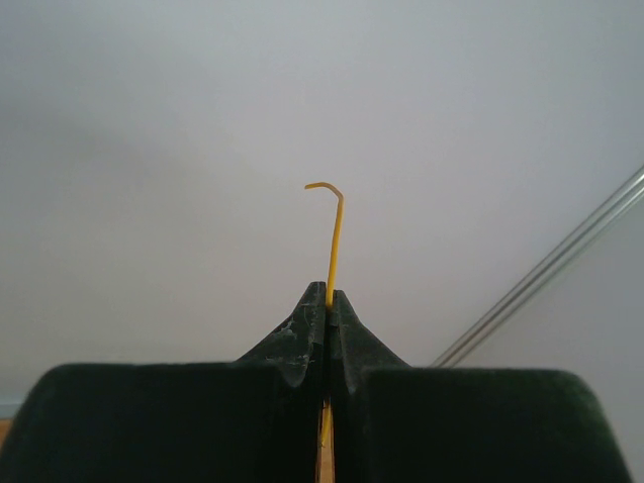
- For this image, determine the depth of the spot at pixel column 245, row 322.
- Relative to the camera, the spot at pixel column 245, row 322 sits at a depth of 63.9 cm.
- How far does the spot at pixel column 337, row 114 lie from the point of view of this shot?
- The depth of the spot at pixel column 337, row 114 is 44.9 cm.
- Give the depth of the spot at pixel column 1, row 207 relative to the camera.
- In this image, the depth of the spot at pixel column 1, row 207 is roughly 39.5 cm.
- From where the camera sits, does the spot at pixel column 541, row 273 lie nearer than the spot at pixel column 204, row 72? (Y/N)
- N
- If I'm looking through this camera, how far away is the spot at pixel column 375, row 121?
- The spot at pixel column 375, row 121 appears at a camera distance of 47.2 cm.
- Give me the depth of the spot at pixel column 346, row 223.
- From where the picture was taken, the spot at pixel column 346, row 223 is about 56.9 cm away.
